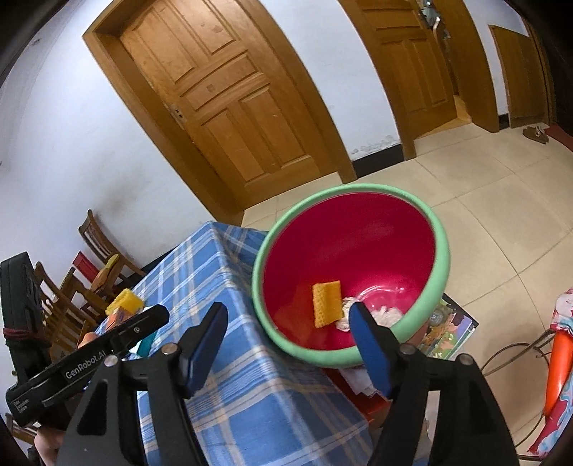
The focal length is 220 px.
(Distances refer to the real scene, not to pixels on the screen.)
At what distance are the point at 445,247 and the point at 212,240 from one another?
1.190ft

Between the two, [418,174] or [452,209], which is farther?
[418,174]

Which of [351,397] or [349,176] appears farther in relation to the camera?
[349,176]

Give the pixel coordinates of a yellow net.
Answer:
[327,304]

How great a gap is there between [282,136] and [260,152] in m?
0.193

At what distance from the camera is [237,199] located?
1654mm

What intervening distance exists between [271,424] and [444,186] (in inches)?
47.93

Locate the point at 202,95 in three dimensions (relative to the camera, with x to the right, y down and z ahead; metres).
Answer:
(-0.549, -0.992, 1.096)

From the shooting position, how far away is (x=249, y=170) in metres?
1.495

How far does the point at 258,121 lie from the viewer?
1244 millimetres

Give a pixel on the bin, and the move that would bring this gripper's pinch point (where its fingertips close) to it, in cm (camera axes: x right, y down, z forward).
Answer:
[439,251], offset (13.6, -3.4, 3.4)

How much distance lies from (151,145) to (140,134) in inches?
4.49

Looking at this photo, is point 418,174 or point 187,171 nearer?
point 418,174

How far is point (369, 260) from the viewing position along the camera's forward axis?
1.320ft

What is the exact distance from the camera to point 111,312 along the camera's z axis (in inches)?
12.20

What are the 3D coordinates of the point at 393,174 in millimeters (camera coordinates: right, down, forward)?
(640, -448, 1153)

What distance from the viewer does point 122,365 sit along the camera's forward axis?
6.3cm

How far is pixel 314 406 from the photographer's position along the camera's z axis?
163 millimetres

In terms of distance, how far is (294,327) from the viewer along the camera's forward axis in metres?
0.303

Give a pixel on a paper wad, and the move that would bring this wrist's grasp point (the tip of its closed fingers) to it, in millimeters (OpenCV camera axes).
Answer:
[385, 315], offset (182, 88, 237)
